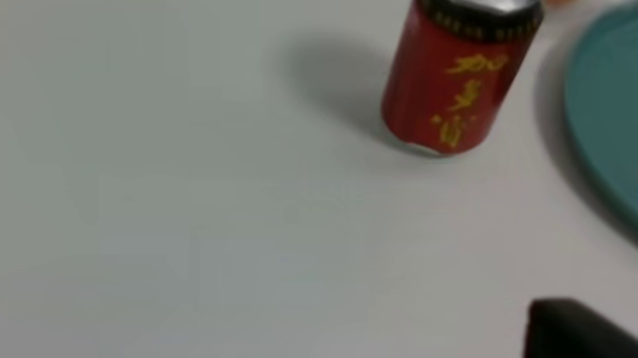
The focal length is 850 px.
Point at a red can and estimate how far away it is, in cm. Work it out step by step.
Location: (463, 51)
Endpoints: (405, 27), (521, 65)
Size in the image = √((521 − 405)² + (65 − 27)²) = 122 px
Actual size ≈ 6.2 cm
Distance = focal length × actual size / size in the image = 850 × 6.2 / 122 = 43.2 cm
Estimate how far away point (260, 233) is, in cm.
45.6
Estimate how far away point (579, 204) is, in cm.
47.8
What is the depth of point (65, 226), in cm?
45.4
